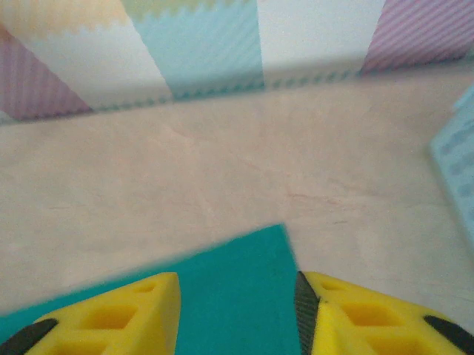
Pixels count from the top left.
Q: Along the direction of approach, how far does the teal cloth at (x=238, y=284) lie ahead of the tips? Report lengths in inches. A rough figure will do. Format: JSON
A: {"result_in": 3}
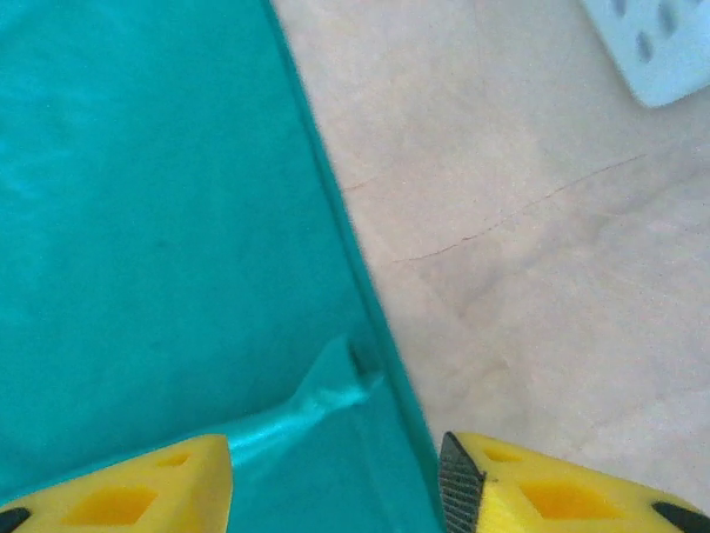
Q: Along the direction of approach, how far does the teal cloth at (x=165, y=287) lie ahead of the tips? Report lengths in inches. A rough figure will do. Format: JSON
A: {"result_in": 4}
